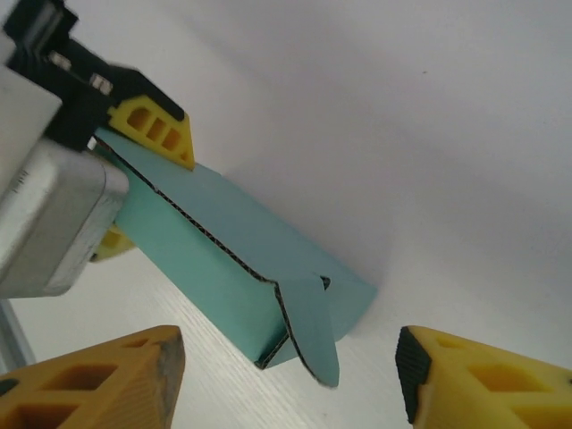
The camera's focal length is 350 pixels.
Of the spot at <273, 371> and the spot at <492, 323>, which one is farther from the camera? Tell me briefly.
The spot at <273, 371>, it's more distant.
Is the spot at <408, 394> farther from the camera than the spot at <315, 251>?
no
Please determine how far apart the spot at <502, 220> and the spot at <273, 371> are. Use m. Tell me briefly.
approx 0.170 m
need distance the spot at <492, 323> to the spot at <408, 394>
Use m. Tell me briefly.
About 0.137 m, straight-line.
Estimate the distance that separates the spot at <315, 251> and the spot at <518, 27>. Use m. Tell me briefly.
Straight line: 0.195 m.
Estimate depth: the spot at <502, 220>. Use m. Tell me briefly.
0.202 m or so.
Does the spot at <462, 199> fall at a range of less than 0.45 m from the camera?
yes
